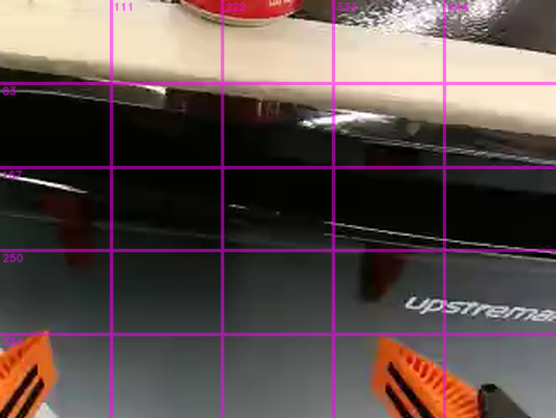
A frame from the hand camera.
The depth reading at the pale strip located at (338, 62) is 6.5 inches.
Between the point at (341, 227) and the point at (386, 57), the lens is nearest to the point at (341, 227).
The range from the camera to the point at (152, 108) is 5.1 inches.
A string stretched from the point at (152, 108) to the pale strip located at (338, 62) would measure 2.9 inches.
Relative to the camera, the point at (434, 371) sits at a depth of 6.1 inches.
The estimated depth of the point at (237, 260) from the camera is 6.0 inches.
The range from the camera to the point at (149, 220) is 5.3 inches.
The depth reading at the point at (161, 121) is 5.2 inches.
